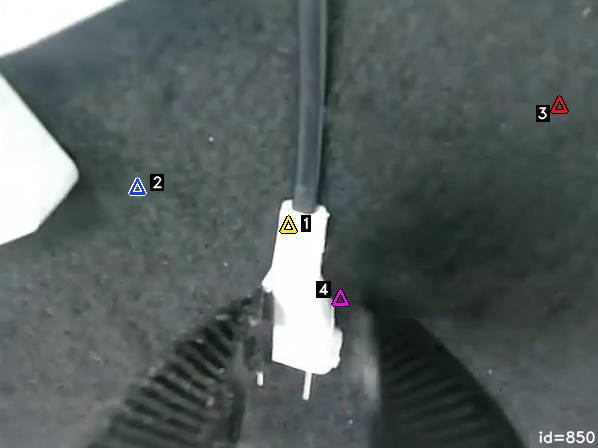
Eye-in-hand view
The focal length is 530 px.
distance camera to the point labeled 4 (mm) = 126
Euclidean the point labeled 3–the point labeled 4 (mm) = 62
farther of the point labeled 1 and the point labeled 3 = point labeled 1
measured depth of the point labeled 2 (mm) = 114
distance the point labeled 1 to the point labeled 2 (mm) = 33
